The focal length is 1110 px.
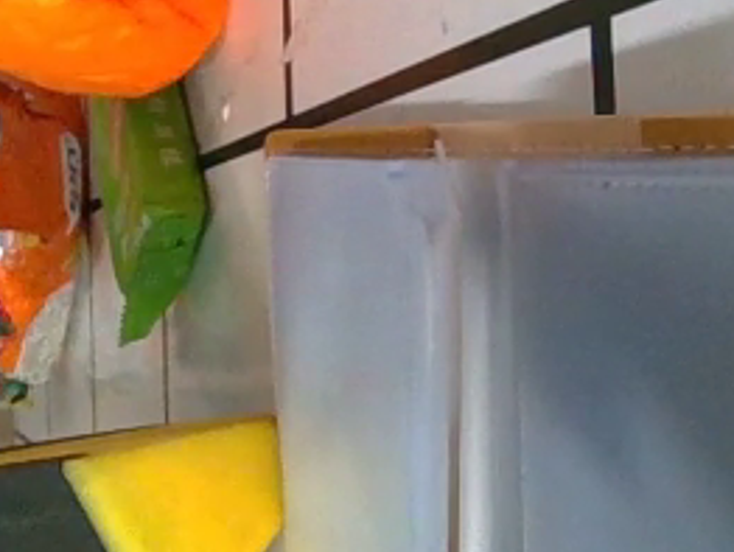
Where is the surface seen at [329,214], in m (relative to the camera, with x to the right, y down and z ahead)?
(-0.005, -0.009, 0.164)

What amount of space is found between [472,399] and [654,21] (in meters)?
0.051

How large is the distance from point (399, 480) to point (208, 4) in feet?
0.426

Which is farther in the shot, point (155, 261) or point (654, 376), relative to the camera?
point (155, 261)

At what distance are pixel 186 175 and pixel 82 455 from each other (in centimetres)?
9.9

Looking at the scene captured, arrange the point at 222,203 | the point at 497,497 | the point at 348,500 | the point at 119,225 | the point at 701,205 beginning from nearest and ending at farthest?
the point at 701,205 → the point at 497,497 → the point at 348,500 → the point at 222,203 → the point at 119,225

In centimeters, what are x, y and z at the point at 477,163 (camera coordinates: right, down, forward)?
(1.3, -1.4, 13.3)

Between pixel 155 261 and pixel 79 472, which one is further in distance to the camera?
pixel 155 261

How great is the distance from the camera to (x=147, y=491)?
180 mm

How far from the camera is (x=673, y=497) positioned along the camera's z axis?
106 millimetres

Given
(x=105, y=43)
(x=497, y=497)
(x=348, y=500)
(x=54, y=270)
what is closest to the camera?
(x=497, y=497)

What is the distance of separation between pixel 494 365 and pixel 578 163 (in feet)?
0.095

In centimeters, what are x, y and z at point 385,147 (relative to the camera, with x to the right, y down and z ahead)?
(0.3, -1.8, 15.8)

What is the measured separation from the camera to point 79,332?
41.6cm

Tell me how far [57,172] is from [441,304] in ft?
0.846

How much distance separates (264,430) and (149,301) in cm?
9.2

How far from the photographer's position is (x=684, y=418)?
0.104 meters

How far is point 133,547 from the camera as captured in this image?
0.578ft

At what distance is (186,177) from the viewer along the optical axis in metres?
0.263

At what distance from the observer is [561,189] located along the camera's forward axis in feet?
0.390

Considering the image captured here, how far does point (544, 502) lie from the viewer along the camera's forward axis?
12.6 centimetres

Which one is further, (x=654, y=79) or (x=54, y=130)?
(x=54, y=130)

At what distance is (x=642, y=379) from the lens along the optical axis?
10.9 cm
